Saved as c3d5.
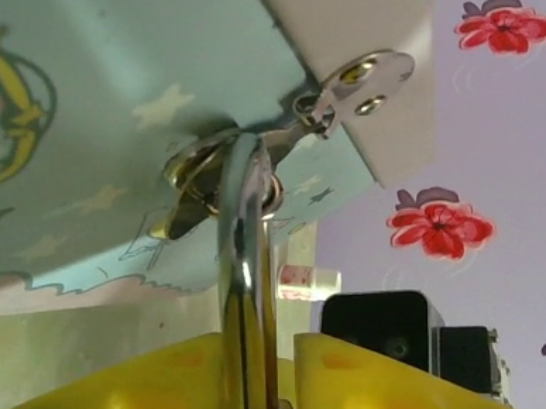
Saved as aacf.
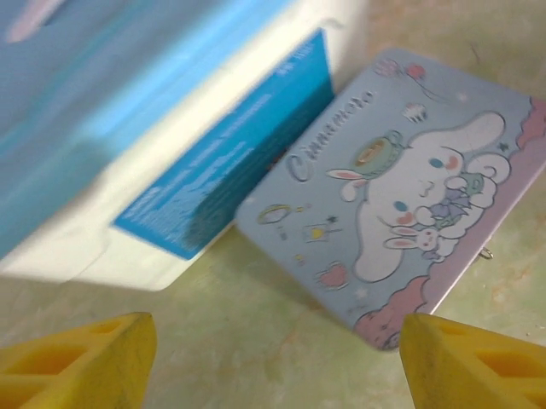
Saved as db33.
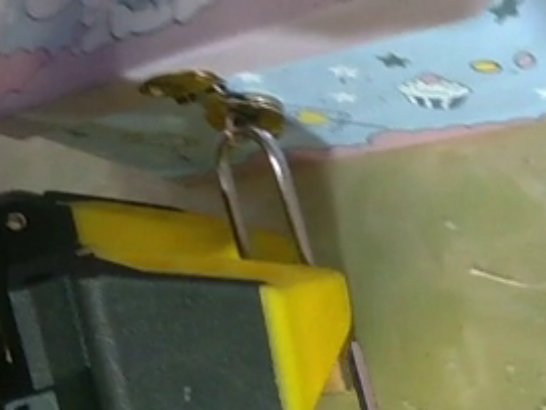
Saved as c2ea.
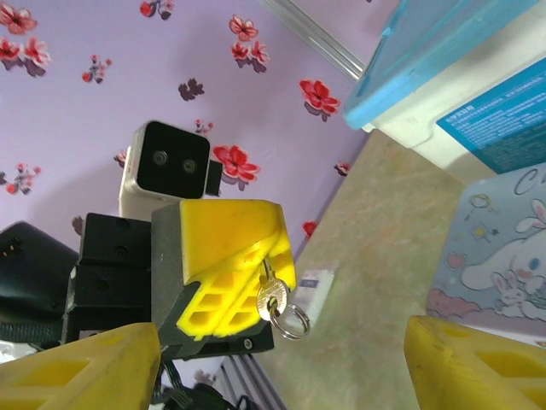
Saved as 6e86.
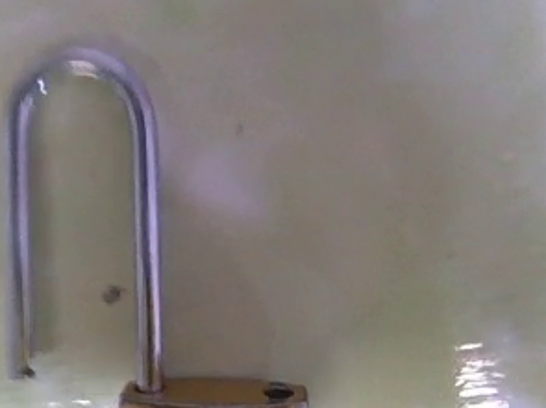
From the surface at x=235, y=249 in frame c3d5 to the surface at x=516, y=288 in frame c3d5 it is 24.9 inches.
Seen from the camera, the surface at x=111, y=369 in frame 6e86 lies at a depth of 4.8 inches.
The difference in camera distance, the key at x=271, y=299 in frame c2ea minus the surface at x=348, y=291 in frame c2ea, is -14.5 inches.
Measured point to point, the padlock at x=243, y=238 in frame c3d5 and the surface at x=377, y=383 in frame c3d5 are 1.0 inches apart.
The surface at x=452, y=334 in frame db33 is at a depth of 7.6 inches.
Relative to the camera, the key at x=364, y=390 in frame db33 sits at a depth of 7.6 inches.
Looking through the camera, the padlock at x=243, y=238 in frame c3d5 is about 2.9 inches away.
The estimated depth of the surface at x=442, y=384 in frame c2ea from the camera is 2.9 inches.
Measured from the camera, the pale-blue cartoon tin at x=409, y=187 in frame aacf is 7.8 inches away.
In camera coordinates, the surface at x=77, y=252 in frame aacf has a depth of 7.6 inches.
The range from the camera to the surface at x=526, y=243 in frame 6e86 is 4.7 inches.
